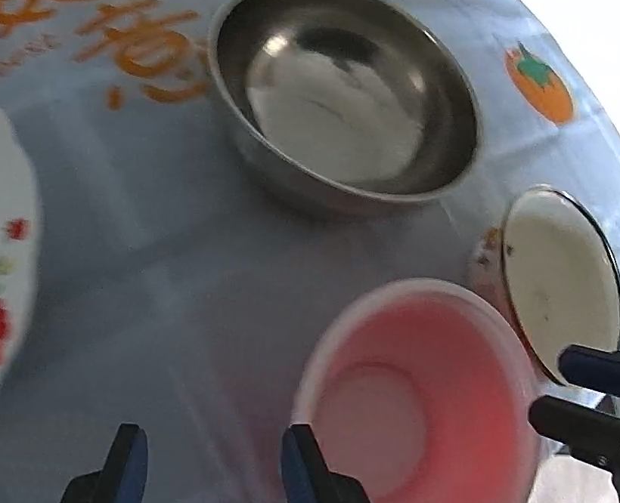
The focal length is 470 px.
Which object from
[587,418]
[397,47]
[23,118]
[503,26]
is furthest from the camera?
[503,26]

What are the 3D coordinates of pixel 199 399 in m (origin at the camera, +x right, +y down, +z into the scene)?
(-0.044, 0.060, 0.179)

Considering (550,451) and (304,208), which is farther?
(550,451)

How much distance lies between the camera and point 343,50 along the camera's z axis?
224 millimetres

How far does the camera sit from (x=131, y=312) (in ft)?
0.595

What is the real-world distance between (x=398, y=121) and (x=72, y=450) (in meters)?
0.214

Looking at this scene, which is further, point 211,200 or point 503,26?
point 503,26

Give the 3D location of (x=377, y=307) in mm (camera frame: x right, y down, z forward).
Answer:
(24, 19, 162)

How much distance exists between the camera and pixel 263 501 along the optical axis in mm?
174

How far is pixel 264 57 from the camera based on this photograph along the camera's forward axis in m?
0.207

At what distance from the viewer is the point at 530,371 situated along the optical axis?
180 millimetres

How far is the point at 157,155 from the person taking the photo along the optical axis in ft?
0.687

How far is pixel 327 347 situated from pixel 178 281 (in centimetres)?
7.8

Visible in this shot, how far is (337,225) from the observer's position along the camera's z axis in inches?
9.00

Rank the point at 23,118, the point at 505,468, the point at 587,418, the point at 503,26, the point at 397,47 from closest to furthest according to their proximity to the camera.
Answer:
the point at 587,418, the point at 505,468, the point at 23,118, the point at 397,47, the point at 503,26

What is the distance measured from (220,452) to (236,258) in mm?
85

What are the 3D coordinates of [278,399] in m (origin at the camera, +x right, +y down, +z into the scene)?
(-0.012, 0.063, 0.191)

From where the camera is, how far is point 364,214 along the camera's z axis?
180 mm

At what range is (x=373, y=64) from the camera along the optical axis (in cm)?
22.6

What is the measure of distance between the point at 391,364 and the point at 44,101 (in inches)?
8.43

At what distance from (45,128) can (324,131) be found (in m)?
0.137

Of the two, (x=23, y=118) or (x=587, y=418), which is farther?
(x=23, y=118)

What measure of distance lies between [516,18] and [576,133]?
0.433 feet
